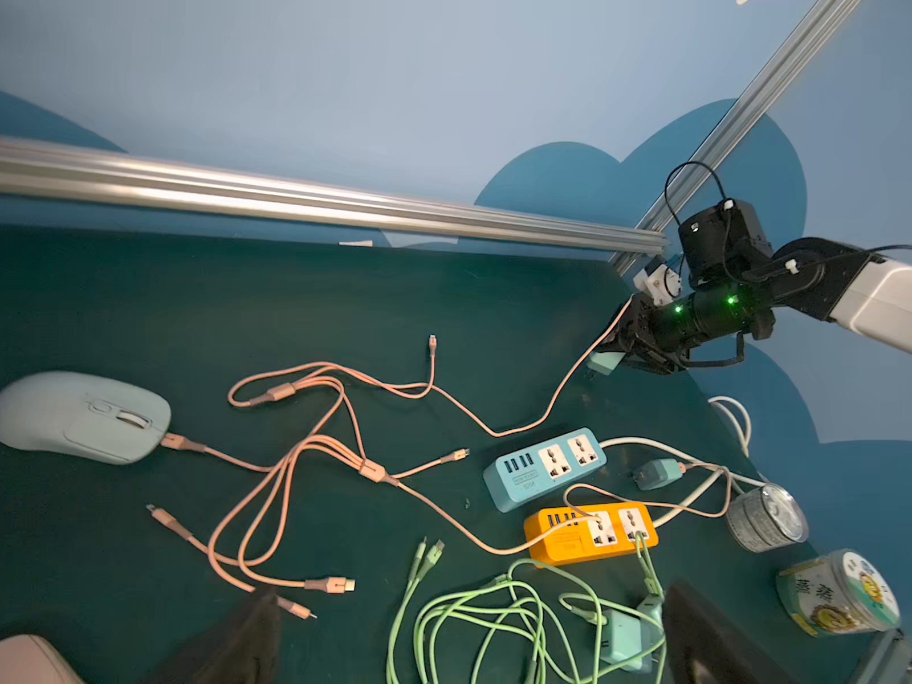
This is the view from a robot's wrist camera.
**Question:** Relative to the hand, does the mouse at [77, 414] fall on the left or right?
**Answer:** left

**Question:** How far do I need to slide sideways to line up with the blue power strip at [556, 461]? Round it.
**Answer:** right: 0.10 m

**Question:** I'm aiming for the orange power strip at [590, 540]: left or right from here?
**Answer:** right

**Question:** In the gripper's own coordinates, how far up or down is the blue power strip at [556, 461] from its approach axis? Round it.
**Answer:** down: 0.19 m

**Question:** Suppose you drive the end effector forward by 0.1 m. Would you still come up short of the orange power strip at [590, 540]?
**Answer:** yep

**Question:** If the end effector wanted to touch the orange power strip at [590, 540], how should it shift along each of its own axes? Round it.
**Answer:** right: 0.12 m, down: 0.24 m and forward: 0.22 m

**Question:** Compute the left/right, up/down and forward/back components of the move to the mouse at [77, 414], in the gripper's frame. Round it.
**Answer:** left: 0.29 m, down: 0.06 m and forward: 0.17 m

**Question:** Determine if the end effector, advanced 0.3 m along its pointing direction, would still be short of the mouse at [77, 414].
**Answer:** nope

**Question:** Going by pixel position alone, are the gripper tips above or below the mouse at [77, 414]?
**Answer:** below

